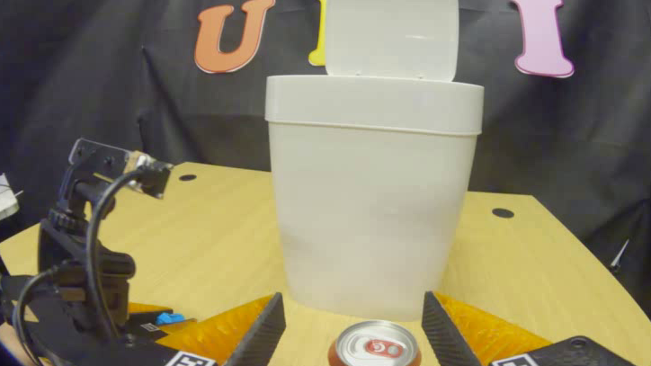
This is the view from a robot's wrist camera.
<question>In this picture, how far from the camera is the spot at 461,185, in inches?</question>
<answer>About 9.0 in.</answer>
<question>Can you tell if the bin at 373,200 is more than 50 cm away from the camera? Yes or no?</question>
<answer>No.</answer>
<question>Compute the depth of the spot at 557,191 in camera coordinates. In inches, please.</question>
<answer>About 24.3 in.</answer>
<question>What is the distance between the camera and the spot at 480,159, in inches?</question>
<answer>About 26.9 in.</answer>
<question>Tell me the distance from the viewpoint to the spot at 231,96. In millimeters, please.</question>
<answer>About 857 mm.</answer>
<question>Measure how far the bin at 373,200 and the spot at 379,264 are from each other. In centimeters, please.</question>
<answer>About 8.0 cm.</answer>
